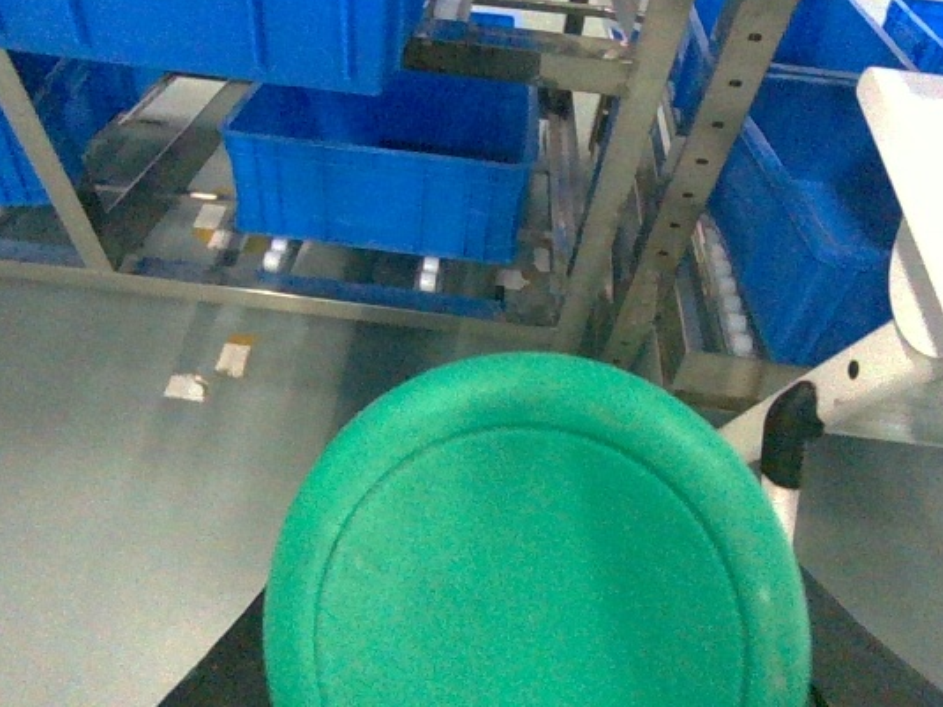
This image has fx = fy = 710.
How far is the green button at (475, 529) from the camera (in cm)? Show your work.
True size ≈ 4.6 cm
Edges: (282, 529), (781, 529)
Apparent size = 781 - 282 = 499 px
Distance = focal length · true size / apparent size = 710 · 4.6 / 499 = 6.5 cm
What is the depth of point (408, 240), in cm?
103.5
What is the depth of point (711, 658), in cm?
6.1
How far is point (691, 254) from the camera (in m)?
1.005
